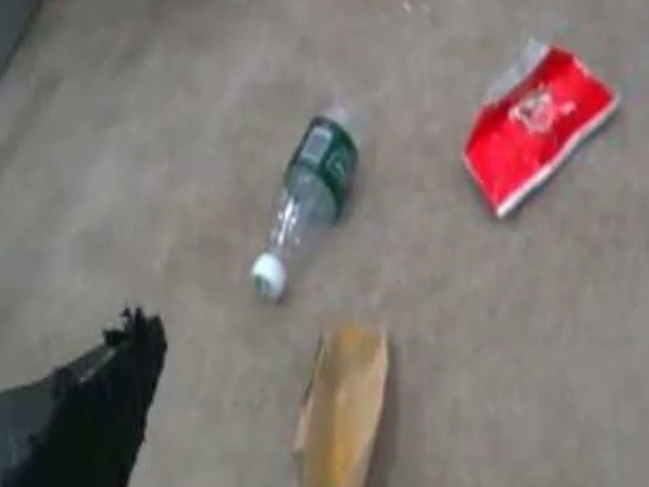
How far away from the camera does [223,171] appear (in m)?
0.830

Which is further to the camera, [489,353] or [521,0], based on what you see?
[521,0]

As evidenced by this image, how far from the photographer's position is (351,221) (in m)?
0.711

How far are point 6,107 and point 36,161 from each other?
151 millimetres

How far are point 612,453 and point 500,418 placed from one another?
3.37 inches

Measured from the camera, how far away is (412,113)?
2.570 feet

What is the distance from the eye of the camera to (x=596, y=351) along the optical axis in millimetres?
534

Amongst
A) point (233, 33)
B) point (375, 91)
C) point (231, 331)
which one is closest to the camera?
point (231, 331)

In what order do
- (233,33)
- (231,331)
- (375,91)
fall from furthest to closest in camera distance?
(233,33) > (375,91) > (231,331)

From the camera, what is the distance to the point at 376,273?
2.168ft

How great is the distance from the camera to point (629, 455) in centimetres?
47.5

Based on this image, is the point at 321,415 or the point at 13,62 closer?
the point at 321,415

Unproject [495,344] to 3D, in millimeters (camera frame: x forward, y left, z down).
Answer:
(570, -142, 63)

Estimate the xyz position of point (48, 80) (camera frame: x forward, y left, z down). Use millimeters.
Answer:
(1090, 397, -174)

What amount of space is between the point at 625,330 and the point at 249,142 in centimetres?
46.8

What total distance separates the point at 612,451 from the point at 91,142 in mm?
722

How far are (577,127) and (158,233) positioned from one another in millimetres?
450

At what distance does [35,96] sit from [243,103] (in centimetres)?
36.0

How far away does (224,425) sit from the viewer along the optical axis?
24.11 inches

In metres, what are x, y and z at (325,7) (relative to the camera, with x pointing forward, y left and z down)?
(0.972, -0.005, -0.232)

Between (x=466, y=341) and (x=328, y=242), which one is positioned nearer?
(x=466, y=341)

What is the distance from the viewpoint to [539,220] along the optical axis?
635 millimetres

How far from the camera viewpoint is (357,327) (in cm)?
57.3
